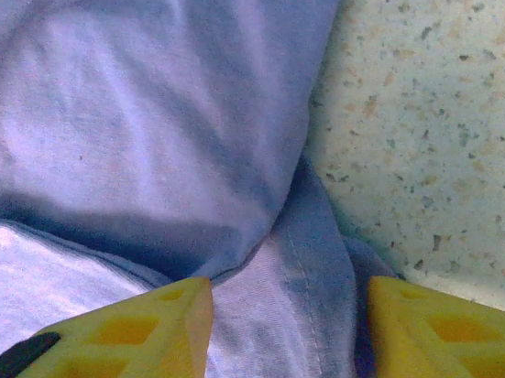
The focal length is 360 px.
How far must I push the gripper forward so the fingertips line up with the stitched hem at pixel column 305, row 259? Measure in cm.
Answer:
Roughly 1.2 cm.
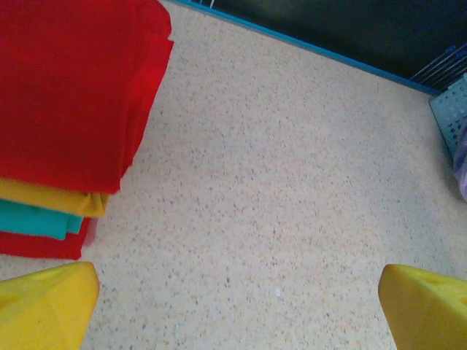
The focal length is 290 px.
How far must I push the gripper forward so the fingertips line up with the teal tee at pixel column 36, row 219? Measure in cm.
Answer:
Roughly 10.1 cm.
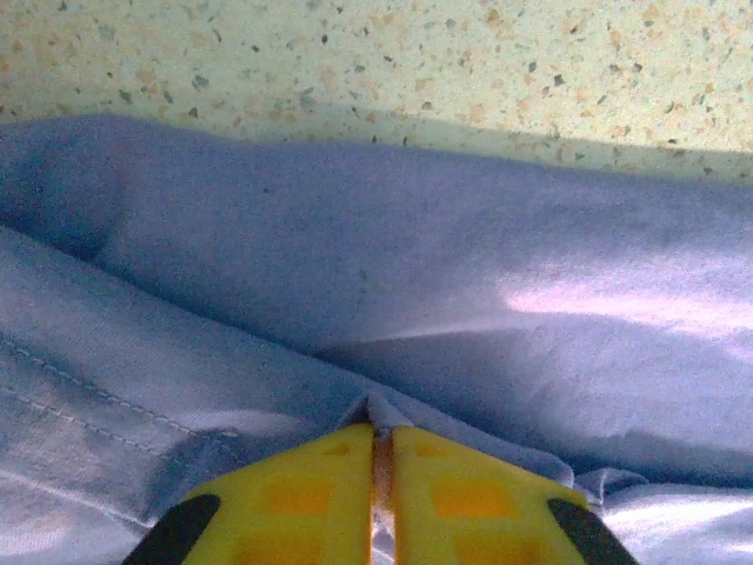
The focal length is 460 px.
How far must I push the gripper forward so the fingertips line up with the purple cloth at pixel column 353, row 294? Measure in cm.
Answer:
Roughly 3.0 cm.
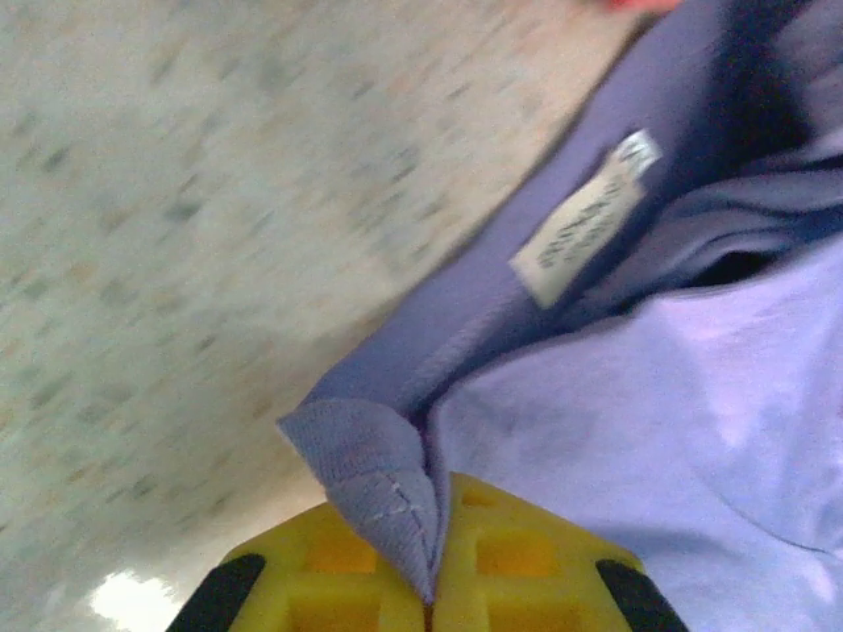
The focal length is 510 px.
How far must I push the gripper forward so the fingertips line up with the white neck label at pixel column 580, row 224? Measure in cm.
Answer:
Roughly 4.8 cm.
